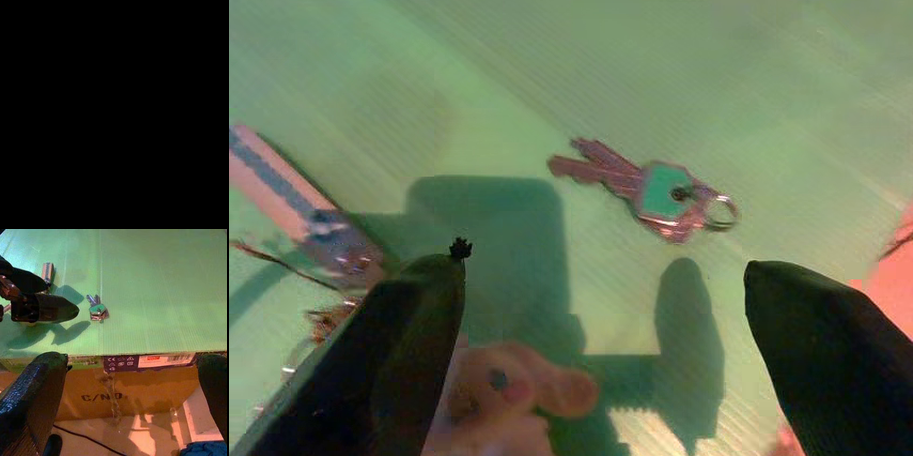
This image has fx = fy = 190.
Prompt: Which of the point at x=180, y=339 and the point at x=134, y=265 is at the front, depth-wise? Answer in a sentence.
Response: Checking the point at x=180, y=339 against the point at x=134, y=265, the one with less depth is the point at x=180, y=339.

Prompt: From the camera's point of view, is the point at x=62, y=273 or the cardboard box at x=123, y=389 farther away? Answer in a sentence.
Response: In this photo, of the cardboard box at x=123, y=389 and the point at x=62, y=273, the more distant one is the cardboard box at x=123, y=389.

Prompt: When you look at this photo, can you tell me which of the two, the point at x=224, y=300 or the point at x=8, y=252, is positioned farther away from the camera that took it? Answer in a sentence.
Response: Depth comparison of the point at x=224, y=300 and the point at x=8, y=252: the farther is the point at x=8, y=252.

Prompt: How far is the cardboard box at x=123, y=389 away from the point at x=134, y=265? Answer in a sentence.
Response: Between the cardboard box at x=123, y=389 and the point at x=134, y=265, the distance is 28.6 centimetres.

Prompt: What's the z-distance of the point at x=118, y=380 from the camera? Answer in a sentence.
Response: From the lens, the point at x=118, y=380 is about 41.2 centimetres away.

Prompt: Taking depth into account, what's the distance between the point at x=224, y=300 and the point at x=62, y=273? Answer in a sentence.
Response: The actual distance between the point at x=224, y=300 and the point at x=62, y=273 is close to 24.4 centimetres.

